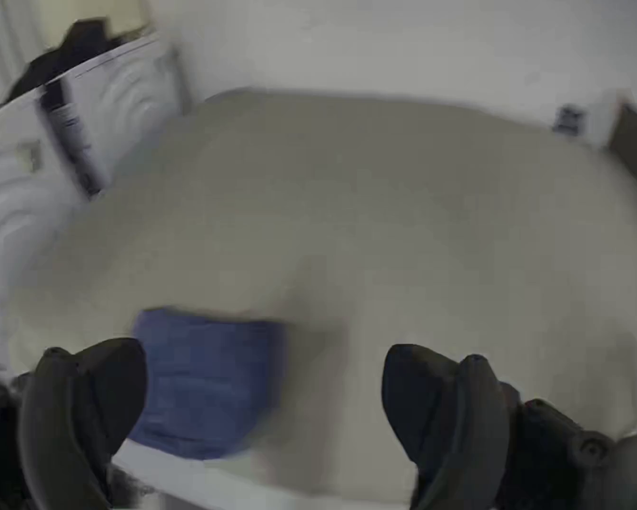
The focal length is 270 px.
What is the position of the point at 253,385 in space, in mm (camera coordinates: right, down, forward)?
(-68, 151, 282)

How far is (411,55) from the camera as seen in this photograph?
83.2cm

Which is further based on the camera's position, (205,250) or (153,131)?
(153,131)

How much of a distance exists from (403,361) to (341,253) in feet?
1.134

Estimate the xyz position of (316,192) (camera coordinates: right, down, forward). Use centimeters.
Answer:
(-0.2, -12.4, 52.7)

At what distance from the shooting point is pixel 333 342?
348 millimetres

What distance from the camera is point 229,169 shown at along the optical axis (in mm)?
577

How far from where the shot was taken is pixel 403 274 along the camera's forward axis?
414 millimetres

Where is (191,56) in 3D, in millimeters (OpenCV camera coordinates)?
(-540, -898, 898)

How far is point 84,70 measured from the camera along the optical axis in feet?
1.415

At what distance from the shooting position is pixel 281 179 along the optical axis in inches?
21.85

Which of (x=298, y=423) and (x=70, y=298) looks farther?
(x=70, y=298)

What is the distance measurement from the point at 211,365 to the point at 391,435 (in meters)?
0.229

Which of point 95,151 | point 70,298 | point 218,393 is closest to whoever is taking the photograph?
point 218,393

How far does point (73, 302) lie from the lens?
34.1 centimetres

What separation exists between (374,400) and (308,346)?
0.109m

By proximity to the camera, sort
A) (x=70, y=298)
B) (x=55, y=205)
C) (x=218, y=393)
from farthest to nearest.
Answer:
(x=55, y=205) > (x=70, y=298) > (x=218, y=393)

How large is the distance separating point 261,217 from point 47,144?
2.057ft

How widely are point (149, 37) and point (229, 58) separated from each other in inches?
14.21

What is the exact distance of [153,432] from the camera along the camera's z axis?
22.3cm

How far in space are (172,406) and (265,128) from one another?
72.2cm

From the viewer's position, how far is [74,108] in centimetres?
44.9

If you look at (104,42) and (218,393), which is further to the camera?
(104,42)
